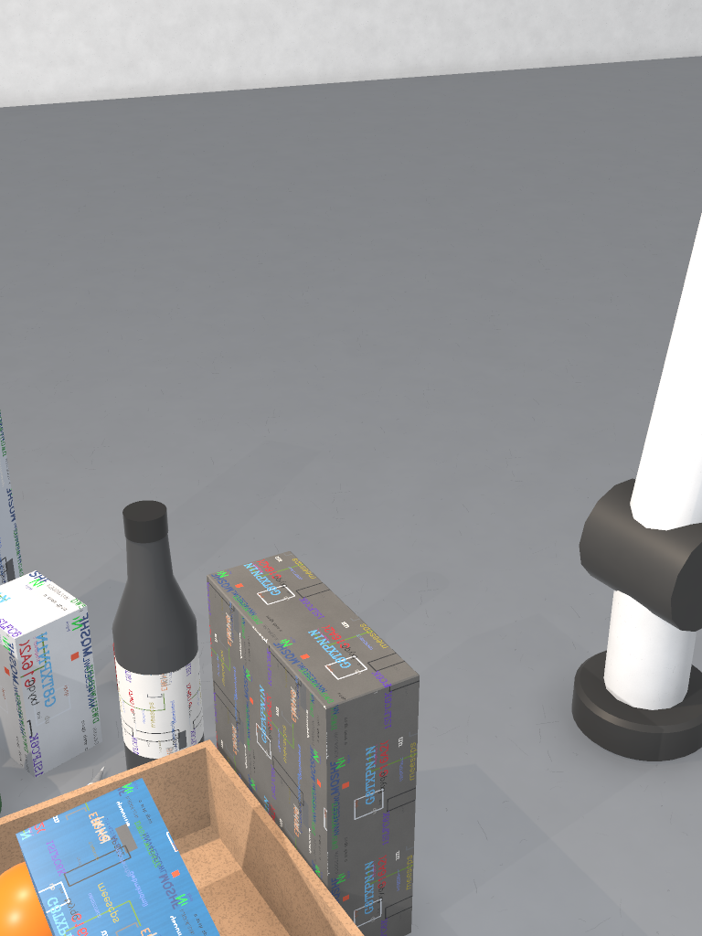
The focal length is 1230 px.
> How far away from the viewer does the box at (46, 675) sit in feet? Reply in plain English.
About 3.0 ft from the camera.
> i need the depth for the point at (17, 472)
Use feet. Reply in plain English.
Around 4.6 ft.
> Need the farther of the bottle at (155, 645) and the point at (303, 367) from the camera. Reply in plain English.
Probably the point at (303, 367).
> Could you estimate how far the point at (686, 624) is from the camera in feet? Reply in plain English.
3.0 ft.
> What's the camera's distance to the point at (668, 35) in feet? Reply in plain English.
13.2 ft from the camera.
